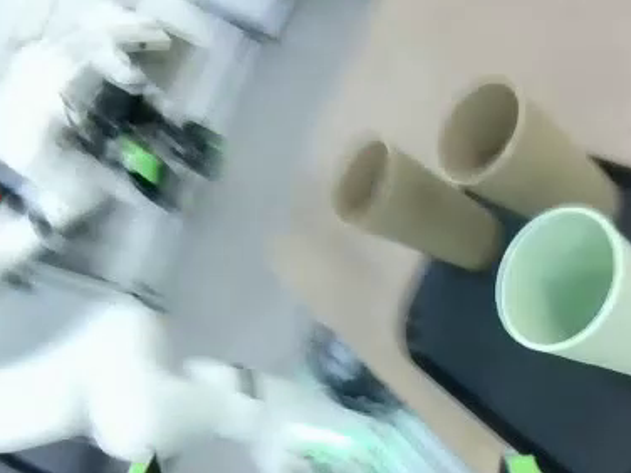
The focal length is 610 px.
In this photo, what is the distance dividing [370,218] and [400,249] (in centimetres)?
22.0

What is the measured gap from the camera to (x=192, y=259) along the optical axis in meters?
3.963

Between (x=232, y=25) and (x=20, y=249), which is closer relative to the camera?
(x=20, y=249)

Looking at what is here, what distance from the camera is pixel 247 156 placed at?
3681mm

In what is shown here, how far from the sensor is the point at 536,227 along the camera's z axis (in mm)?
362

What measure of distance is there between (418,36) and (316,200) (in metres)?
0.301

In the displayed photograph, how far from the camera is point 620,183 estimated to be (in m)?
0.496

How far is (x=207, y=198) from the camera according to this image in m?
4.057

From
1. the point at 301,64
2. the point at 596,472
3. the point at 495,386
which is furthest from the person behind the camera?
the point at 301,64

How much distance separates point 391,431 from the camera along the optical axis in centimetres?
84.7

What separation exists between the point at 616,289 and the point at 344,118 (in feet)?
2.348

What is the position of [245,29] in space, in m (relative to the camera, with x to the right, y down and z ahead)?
(-0.466, -1.401, 3.936)

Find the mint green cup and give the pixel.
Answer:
(593,299)

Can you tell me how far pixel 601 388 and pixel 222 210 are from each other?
342.3 cm

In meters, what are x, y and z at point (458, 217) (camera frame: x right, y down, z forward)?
(0.134, -0.019, 0.559)

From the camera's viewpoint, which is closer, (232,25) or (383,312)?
(383,312)

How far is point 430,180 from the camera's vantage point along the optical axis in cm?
54.1

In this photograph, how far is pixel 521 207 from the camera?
46.3 cm
